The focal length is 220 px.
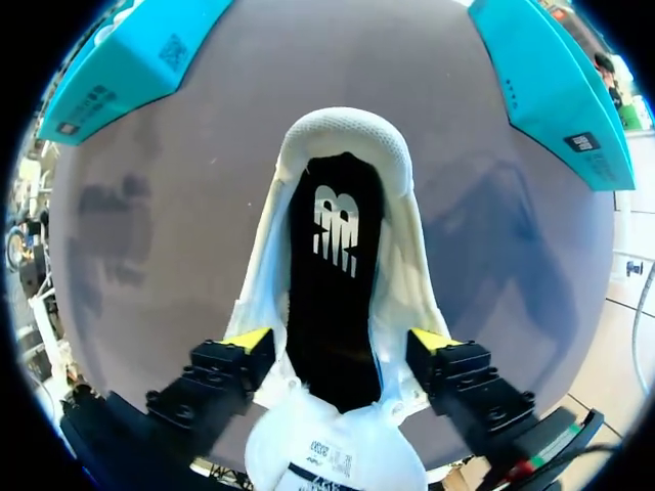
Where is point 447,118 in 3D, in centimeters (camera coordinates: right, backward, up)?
(10.8, -16.9, 13.6)

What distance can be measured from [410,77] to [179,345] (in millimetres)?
388

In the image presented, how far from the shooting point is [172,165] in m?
0.156

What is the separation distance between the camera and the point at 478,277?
0.628ft

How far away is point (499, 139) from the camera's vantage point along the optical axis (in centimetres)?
17.5

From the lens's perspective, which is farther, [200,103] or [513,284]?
[513,284]

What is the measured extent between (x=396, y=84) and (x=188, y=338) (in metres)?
0.343

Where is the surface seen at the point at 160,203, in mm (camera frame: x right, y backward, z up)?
(-187, -159, 50)

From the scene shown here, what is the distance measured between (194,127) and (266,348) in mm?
214

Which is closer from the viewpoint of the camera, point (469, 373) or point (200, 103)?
point (469, 373)

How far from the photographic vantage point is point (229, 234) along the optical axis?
17.0cm

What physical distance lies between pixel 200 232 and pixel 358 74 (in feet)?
0.706

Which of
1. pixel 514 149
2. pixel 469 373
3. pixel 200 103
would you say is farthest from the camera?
pixel 514 149

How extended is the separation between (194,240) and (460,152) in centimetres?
26.9

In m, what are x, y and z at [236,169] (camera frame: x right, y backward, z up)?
(-0.092, -0.163, 0.072)

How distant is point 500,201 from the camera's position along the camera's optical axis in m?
0.184

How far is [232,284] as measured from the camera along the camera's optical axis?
0.175 metres

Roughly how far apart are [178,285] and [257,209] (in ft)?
0.387

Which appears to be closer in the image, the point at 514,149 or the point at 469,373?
the point at 469,373

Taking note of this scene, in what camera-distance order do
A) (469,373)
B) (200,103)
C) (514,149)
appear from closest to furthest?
(469,373) → (200,103) → (514,149)

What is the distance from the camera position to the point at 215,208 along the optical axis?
0.166 m

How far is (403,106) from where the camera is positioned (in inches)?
6.53

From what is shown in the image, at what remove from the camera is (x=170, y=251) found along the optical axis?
16.6 cm
